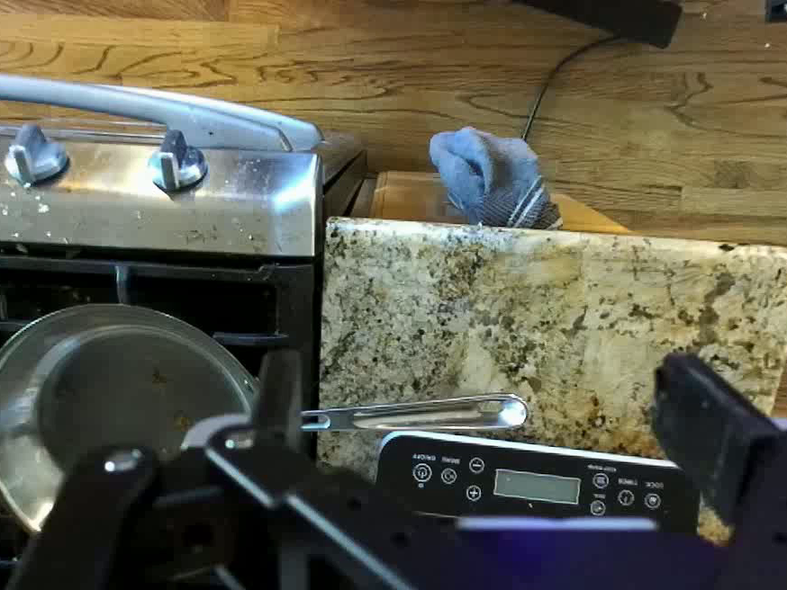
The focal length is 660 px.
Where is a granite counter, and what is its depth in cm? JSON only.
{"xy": [542, 305], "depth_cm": 59.8}
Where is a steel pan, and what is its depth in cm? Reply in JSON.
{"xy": [115, 387], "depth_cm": 61.0}
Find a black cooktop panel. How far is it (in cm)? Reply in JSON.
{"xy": [538, 486], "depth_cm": 59.9}
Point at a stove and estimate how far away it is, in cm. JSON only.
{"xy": [49, 207], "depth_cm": 55.3}
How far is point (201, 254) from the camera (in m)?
0.561
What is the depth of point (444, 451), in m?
0.599
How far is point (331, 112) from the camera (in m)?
1.474
